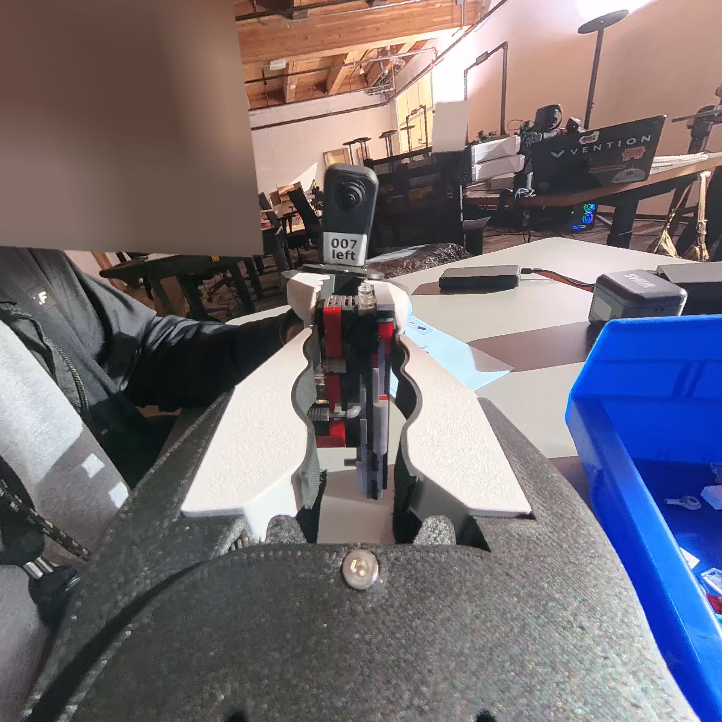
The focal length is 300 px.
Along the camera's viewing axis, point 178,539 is 2.3 in out.
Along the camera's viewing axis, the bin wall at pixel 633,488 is 5.8 in out.
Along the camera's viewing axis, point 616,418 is 8.0 in out.
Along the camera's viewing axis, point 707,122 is 78.5 in out.
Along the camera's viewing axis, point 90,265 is 160.3 in out.
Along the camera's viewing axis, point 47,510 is 7.8 in out.
